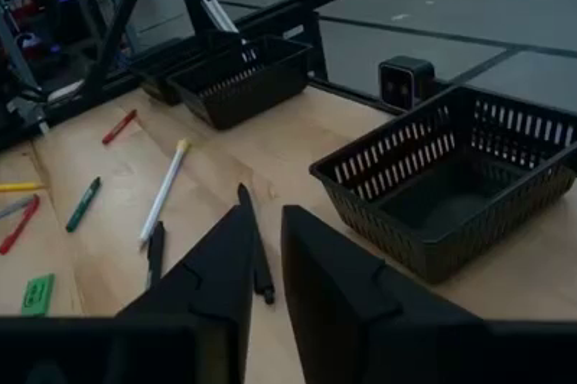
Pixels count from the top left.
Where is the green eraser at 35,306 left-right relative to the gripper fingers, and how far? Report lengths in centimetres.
left: 16.5
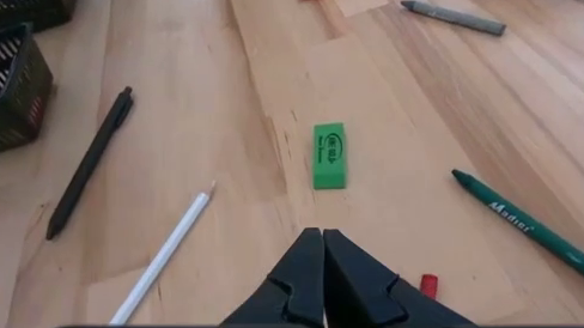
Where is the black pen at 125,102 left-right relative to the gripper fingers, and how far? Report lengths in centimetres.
left: 14.8
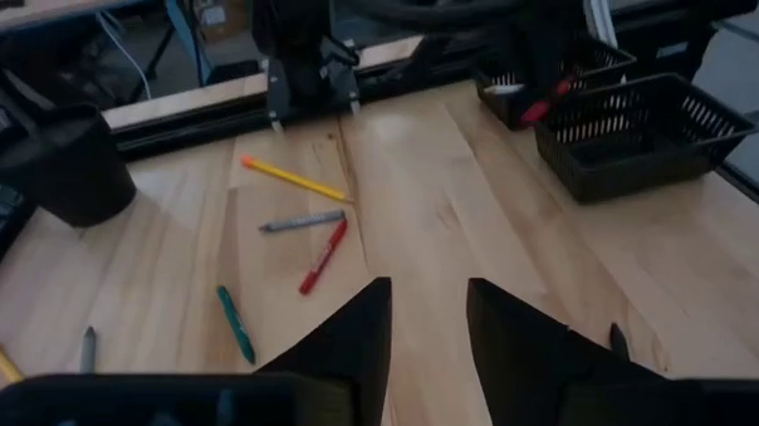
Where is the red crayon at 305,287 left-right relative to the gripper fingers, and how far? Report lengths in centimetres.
left: 9.1
